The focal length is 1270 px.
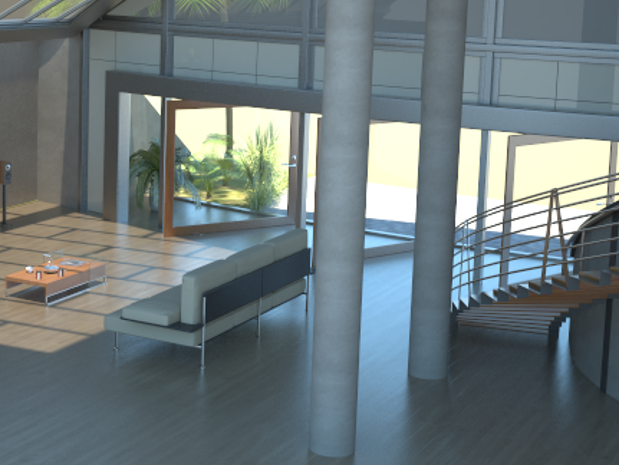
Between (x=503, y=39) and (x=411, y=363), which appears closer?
(x=411, y=363)

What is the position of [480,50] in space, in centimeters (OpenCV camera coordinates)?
(210, -225, 1588)

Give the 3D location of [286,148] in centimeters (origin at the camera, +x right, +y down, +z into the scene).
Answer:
(-35, -126, 1917)

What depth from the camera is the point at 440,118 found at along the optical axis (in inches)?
476

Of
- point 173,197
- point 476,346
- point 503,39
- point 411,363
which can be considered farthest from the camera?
point 173,197

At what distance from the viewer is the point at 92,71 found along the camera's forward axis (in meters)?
19.3

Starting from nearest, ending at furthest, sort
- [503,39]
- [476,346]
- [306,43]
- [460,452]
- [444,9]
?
[460,452], [444,9], [476,346], [503,39], [306,43]

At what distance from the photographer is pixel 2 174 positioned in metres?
18.2

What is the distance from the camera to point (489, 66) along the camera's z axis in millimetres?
15874

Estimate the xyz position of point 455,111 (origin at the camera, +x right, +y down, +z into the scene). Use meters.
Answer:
(1.37, -1.15, 12.11)

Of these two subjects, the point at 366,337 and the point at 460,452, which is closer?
the point at 460,452

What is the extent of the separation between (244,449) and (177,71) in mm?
8836

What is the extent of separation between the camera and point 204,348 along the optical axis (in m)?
13.2

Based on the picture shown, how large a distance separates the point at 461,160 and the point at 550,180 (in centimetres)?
1061

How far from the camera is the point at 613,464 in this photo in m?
10.8

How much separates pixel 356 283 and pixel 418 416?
186 centimetres

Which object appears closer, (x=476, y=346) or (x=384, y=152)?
(x=476, y=346)

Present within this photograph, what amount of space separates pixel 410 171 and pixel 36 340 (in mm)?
6603

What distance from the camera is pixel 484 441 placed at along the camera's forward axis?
1109 centimetres

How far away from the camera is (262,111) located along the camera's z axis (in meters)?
18.8

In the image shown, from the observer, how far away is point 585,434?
37.4 ft

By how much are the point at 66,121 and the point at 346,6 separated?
1082 centimetres

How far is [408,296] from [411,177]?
8.77 feet
